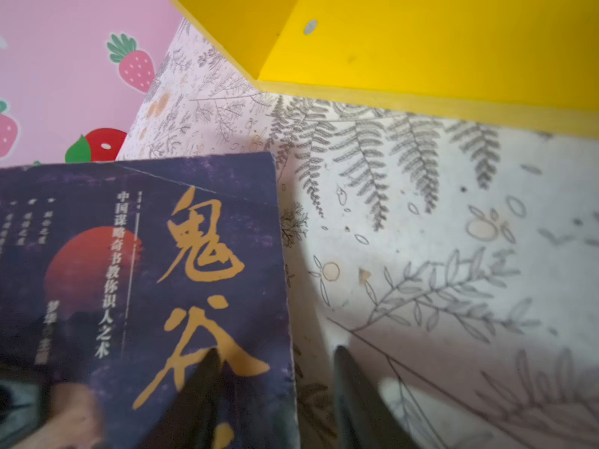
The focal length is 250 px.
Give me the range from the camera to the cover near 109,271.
10.0 cm.
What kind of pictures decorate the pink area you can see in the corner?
Strawberries and other red fruit
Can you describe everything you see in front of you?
A dark blue book with gold Chinese characters and a red circle on its cover lies on a white surface printed with leaves and ferns. A bright yellow object stands at the top of the view, and a pink surface with strawberry pictures is at the upper left. Blurry dark shapes, probably parts of the gripper, show along the bottom edge.
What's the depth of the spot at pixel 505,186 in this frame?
8.8 cm.
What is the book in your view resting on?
The book is resting on a white surface with a leafy print.
